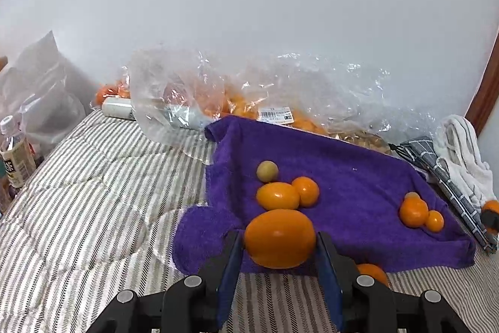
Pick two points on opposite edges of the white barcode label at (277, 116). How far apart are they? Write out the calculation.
Real size ≈ 6.0 cm
Opposite edges: (257, 116), (293, 116)
Apparent size = 293 − 257 = 36 px
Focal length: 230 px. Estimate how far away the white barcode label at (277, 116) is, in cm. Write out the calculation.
Depth = focal length × real size ÷ apparent size = 230 × 6.0 ÷ 36 = 38.3 cm
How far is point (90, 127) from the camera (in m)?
0.25
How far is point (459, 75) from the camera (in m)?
0.47
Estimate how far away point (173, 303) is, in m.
0.06
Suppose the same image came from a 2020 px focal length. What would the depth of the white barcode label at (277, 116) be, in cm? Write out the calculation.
Depth = focal length × real size ÷ apparent size = 2020 × 6.0 ÷ 36 = 336.7 cm
